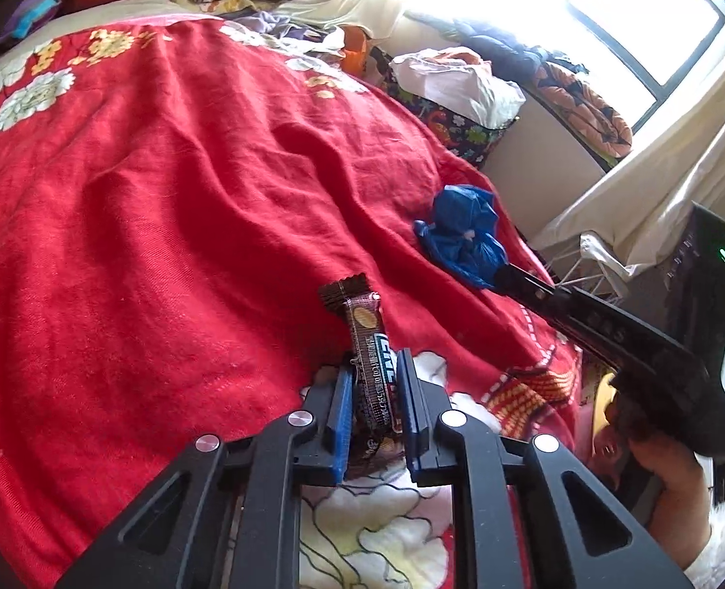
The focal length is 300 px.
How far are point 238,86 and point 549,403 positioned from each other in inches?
13.13

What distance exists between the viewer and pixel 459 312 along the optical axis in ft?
0.57

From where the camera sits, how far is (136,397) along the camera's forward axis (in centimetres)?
7.1

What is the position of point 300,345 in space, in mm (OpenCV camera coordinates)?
(-25, 20, 118)

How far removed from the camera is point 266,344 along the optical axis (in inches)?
4.30

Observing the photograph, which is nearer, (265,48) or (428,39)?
(265,48)

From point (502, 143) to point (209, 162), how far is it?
55.55 inches

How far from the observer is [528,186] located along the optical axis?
3.933ft

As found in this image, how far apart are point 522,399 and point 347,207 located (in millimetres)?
161

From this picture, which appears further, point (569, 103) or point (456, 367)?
point (569, 103)

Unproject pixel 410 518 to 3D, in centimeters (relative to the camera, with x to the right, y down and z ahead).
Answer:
(1.9, 9.2, 9.7)

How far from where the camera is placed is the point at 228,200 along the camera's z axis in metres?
0.12

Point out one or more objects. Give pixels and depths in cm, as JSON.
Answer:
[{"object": "red blanket", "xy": [176, 223], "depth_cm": 11.1}, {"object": "brown snack wrapper", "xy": [366, 350], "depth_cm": 10.8}]

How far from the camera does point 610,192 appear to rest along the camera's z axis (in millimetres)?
848

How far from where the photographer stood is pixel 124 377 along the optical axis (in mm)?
72

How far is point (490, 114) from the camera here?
0.83 m

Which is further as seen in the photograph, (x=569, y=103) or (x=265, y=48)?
(x=569, y=103)

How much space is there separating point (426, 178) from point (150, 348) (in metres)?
0.22
